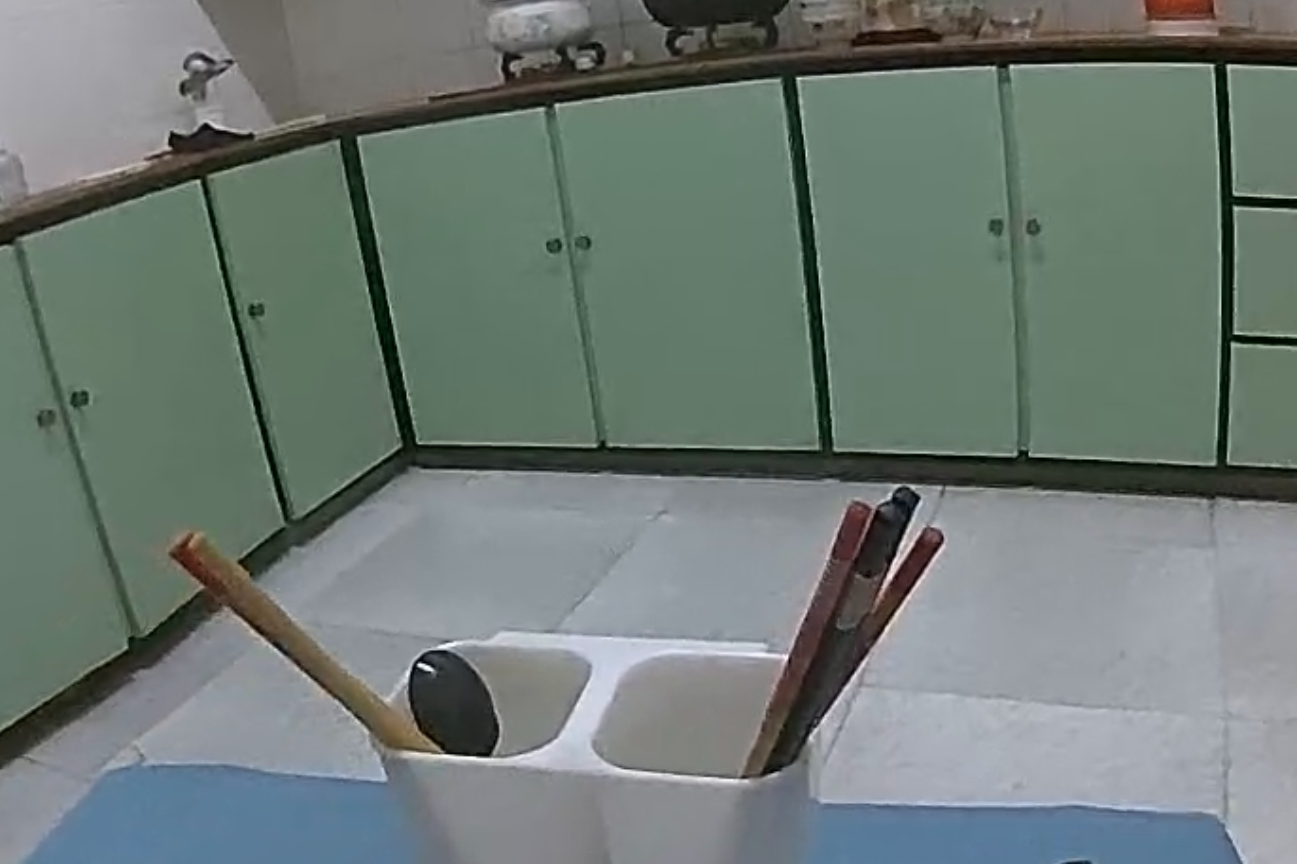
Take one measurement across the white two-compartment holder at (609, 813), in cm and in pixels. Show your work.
Actual size ≈ 13.9 cm
Edges: (406, 811), (809, 834)
Size in pixels = √((809 - 406)² + (834 - 811)²) = 404 px
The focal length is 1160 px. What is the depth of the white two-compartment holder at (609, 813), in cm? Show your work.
Distance = focal length · actual size / size in pixels = 1160 · 13.9 / 404 = 39.9 cm
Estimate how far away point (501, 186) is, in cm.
219.4
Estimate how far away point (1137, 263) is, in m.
1.714
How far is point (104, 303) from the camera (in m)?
1.762
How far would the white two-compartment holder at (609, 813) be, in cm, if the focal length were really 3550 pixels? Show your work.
Distance = focal length · actual size / size in pixels = 3550 · 13.9 / 404 = 122.1 cm
